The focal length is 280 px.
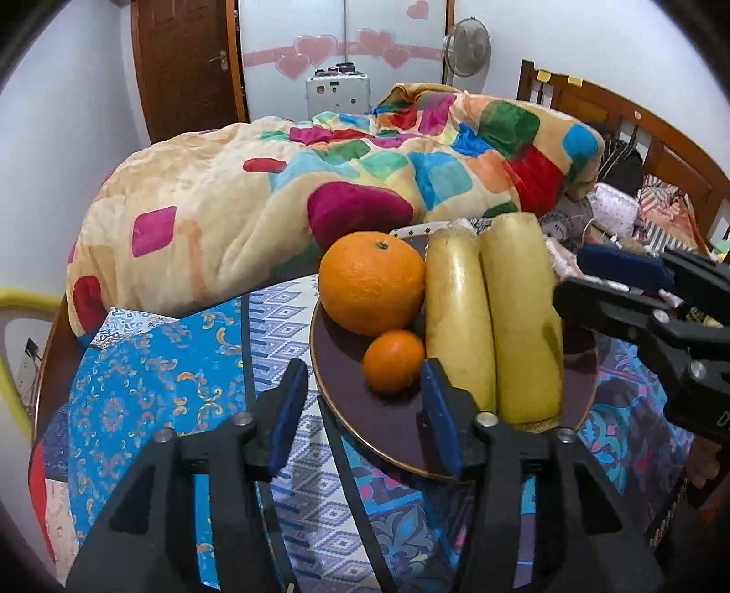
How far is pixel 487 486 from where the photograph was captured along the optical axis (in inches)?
1.96

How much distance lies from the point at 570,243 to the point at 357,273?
2.267ft

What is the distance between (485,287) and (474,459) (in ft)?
0.30

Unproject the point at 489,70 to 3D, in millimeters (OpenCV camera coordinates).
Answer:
(804, -1455, 1249)

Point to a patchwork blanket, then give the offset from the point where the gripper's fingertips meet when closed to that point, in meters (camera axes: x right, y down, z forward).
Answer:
(347, 183), offset (-0.025, -0.186, 0.231)

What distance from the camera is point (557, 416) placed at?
0.10 meters

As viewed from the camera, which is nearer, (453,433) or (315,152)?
(453,433)

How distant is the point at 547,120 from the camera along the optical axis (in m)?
0.43

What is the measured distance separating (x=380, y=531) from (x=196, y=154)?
741 mm

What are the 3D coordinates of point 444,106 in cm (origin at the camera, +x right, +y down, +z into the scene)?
(22.1, -53.0, 63.9)

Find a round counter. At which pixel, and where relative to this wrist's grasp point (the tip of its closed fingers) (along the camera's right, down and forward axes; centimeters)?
[151,379], offset (-15.9, 2.9, 2.5)

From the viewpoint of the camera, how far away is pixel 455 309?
13.1 cm

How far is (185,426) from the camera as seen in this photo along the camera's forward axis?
13.7cm

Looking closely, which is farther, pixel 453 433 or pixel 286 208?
pixel 286 208

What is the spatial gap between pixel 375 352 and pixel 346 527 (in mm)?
95

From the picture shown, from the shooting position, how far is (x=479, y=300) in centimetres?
13.0

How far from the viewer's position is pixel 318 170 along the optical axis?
0.38m

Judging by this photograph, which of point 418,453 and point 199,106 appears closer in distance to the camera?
point 418,453

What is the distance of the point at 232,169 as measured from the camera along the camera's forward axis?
424 mm
